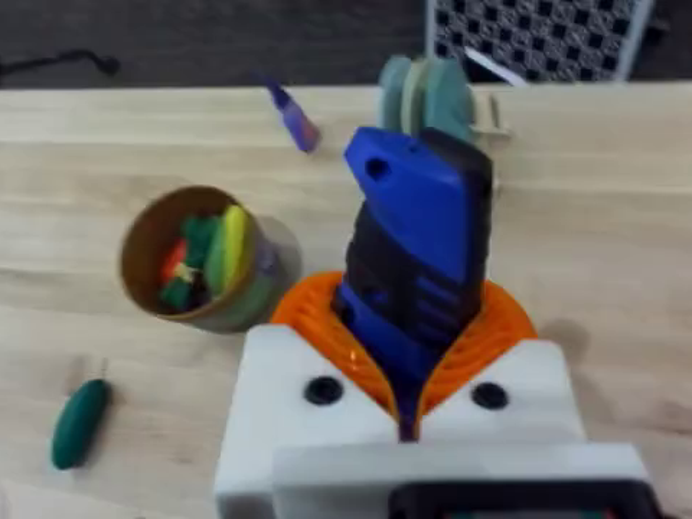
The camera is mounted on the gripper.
Question: Along the viewing direction, how far away is the screwdriver near (417, 274)? Use a full sentence.
Answer: The screwdriver near (417, 274) has a depth from the camera of 15.4 centimetres.

Question: Need depth of point (228, 280) from the camera. Use a full sentence.
Answer: The distance between the camera and point (228, 280) comes out to 50.1 centimetres.

Question: Depth of point (118, 433) from the viewer? Use a full sentence.
Answer: The range from the camera to point (118, 433) is 57.8 centimetres.

Question: Is it the case that point (346, 78) lies farther from the camera than point (58, 33)?
Answer: no

Question: Depth estimate for point (273, 152), please. Use a full sentence.
Answer: Relative to the camera, point (273, 152) sits at a depth of 65.2 centimetres.

Question: At what distance from the camera does point (335, 231) appear? Use a full sentence.
Answer: The depth of point (335, 231) is 59.3 centimetres.

Question: Tell me the distance from the camera to point (150, 22). Use a full sentence.
Answer: The distance between the lens and point (150, 22) is 223.1 centimetres.

